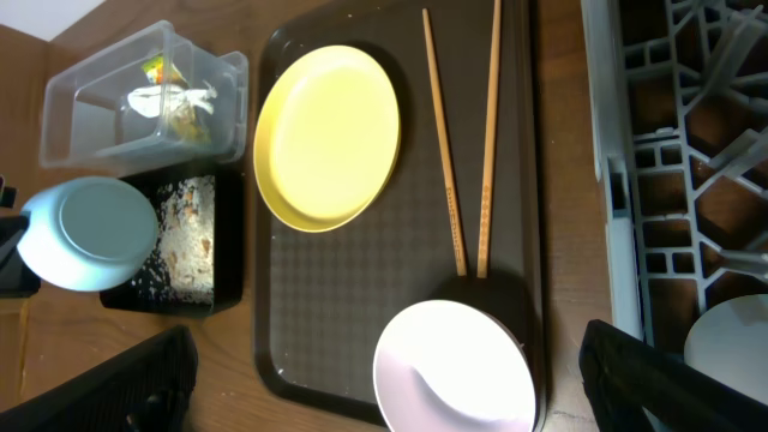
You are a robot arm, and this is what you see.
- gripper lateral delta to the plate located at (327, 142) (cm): 5.7 left
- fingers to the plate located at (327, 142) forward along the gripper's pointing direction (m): 0.322
